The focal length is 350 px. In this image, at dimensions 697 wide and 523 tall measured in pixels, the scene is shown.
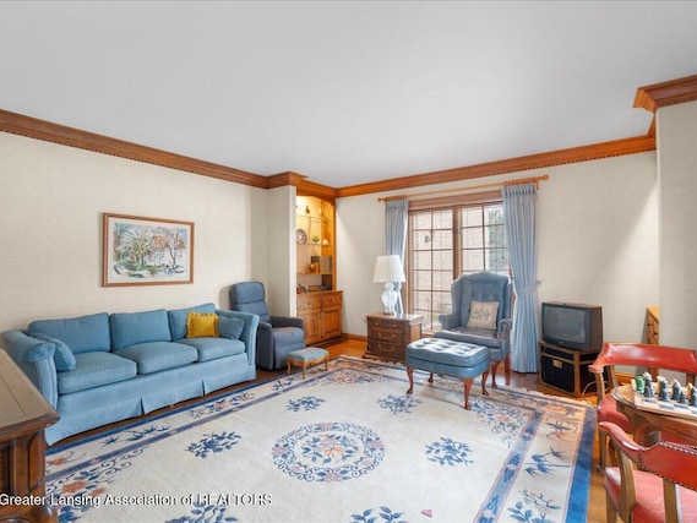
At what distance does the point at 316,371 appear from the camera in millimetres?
4510

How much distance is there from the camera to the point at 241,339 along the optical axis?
13.8 feet

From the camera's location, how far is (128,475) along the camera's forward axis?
2313 mm

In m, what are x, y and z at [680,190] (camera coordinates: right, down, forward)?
(2.64, -0.56, 2.76)

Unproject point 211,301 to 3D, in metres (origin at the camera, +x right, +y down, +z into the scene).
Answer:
(-1.93, 0.57, 4.93)

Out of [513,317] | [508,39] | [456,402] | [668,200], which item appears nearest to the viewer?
[508,39]

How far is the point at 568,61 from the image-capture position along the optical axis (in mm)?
2429

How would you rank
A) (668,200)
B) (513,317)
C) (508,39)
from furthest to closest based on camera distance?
(513,317), (668,200), (508,39)

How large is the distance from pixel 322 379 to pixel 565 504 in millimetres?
2698

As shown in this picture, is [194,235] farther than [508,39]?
Yes

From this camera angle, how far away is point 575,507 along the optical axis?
2.00 metres

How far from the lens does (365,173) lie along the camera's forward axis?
5.42 meters

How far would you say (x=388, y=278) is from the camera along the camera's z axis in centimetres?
504

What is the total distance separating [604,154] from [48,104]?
5.72m

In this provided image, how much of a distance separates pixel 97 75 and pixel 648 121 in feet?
16.1

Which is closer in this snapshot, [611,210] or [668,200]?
[668,200]

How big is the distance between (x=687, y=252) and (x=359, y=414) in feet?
9.84

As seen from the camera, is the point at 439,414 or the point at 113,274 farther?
the point at 113,274

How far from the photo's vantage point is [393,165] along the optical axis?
16.5ft

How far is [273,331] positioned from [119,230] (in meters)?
2.16

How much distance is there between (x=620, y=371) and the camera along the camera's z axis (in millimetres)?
4076

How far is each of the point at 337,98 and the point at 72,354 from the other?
3208 millimetres

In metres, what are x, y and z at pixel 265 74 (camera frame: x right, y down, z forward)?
(-0.61, -1.38, 2.57)
